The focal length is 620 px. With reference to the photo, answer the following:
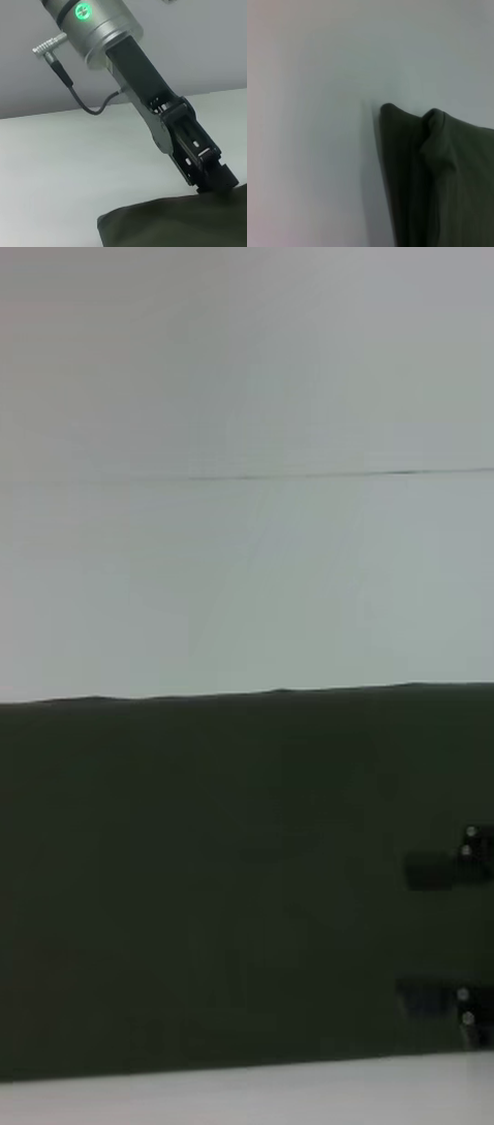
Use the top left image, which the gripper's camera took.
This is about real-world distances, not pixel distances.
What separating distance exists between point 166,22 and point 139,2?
45 mm

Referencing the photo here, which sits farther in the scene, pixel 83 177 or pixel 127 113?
pixel 127 113

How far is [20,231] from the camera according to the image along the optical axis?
53.1 cm

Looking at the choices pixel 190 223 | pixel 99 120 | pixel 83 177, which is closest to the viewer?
pixel 190 223

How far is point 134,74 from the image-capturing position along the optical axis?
0.509 m

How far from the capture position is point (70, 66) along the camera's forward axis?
831 millimetres

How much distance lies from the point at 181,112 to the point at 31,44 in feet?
1.186

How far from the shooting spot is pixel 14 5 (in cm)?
79.0

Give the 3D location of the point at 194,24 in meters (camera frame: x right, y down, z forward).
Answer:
(0.094, -0.132, 0.823)

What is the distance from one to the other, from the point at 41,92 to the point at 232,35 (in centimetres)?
26.6

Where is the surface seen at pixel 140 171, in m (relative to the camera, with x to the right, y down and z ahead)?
(0.018, 0.047, 0.623)

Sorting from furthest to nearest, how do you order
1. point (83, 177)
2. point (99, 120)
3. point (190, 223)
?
point (99, 120) → point (83, 177) → point (190, 223)

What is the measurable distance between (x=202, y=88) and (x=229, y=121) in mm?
134

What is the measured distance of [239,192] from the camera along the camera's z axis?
1.810 feet

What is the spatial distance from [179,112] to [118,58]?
2.62 inches

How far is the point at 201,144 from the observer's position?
0.506 metres

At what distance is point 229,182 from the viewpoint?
530mm

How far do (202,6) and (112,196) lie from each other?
343 mm

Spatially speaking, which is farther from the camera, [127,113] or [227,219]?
[127,113]

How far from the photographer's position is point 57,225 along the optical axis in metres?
0.533

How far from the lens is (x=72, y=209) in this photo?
0.560 m

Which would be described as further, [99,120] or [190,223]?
[99,120]

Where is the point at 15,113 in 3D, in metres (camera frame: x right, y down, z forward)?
(-0.144, -0.014, 0.848)
